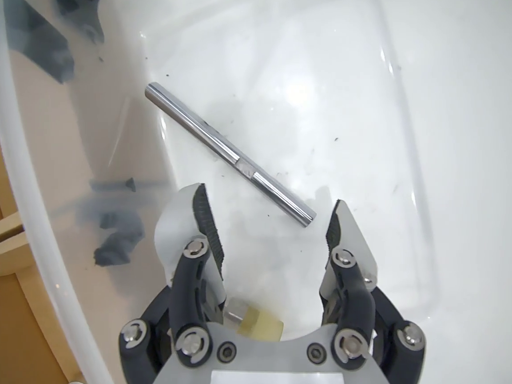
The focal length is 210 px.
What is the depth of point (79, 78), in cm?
10.7
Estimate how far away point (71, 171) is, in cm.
9.4
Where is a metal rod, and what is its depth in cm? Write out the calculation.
Position in the image: (230, 155)
Opposite edges: (147, 85), (312, 221)
Span in pixels = sqrt((312 - 147)**2 + (221 - 85)**2) = 214 px
True span ~ 16.1 cm
Depth = focal length * true span / span in pixels = 210 * 16.1 / 214 = 15.8 cm
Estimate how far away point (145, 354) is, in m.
0.06
